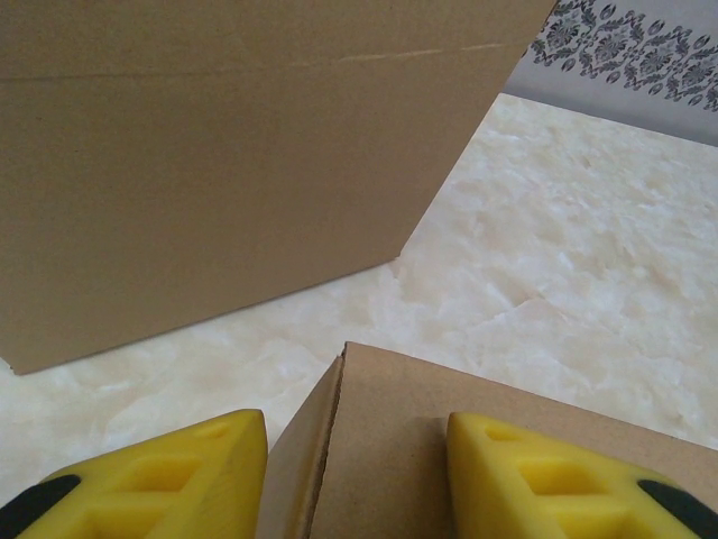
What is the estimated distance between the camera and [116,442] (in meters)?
0.203

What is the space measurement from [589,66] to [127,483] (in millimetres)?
557

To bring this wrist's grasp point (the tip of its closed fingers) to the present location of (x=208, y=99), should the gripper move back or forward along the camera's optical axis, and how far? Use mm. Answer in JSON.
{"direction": "forward", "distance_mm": 38}

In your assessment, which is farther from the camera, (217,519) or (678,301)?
(678,301)

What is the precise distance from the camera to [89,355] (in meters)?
0.218

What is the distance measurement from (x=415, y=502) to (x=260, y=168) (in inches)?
4.98

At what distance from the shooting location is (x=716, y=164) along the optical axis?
47.2cm

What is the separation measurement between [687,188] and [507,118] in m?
0.200

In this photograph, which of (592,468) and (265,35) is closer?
(592,468)

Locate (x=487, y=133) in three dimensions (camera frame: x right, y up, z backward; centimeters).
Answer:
(12.0, 12.4, -38.8)

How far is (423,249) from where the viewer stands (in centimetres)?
30.7

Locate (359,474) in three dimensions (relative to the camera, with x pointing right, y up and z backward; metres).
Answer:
(0.002, -0.039, -0.086)

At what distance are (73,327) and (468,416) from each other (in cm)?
18.0

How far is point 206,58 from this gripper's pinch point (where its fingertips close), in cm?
10.5

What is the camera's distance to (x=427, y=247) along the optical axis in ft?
1.012

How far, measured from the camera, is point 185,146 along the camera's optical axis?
142 millimetres

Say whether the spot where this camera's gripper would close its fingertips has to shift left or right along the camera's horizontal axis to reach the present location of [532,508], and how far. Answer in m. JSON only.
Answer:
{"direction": "right", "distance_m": 0.023}

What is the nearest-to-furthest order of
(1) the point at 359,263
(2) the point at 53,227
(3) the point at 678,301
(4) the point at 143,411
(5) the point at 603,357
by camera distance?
1. (2) the point at 53,227
2. (4) the point at 143,411
3. (1) the point at 359,263
4. (5) the point at 603,357
5. (3) the point at 678,301

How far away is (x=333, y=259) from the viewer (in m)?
0.251

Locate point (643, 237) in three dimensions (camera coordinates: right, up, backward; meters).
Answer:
(0.253, 0.031, -0.379)

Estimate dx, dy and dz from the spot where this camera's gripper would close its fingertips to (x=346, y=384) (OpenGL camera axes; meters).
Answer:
(-0.002, 0.010, -0.005)

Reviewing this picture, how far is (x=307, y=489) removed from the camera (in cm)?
8.3

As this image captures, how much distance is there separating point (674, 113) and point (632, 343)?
14.58 inches

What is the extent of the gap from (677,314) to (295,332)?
0.995 ft

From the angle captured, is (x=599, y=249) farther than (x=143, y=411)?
Yes

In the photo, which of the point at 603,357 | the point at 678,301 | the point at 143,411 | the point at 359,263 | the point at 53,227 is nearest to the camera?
the point at 53,227

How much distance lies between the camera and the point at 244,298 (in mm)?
239
